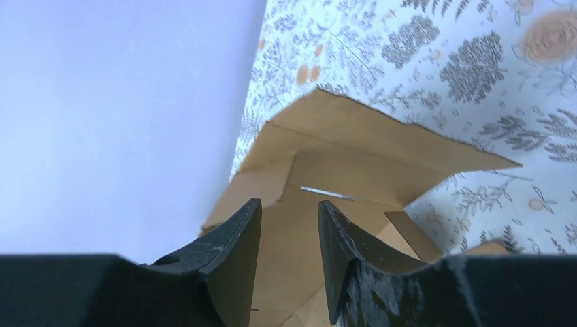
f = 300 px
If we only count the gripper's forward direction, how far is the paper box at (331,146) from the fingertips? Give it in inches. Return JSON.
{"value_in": 2.4}
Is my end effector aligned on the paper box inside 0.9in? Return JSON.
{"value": false}
